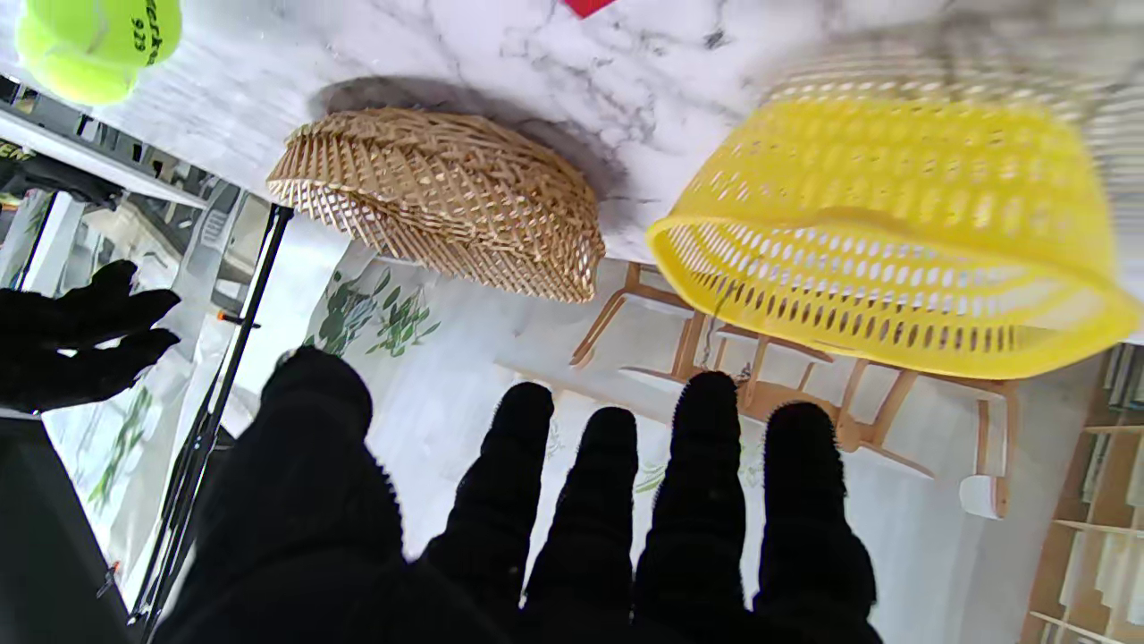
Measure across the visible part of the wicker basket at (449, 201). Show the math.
True size ≈ 25.2 cm
Edge pixels: (287, 140), (601, 239)
Size in the image = √((601 − 287)² + (239 − 140)²) = 329 px
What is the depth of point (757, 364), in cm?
69.0
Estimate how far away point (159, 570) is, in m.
1.238
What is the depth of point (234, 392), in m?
1.279
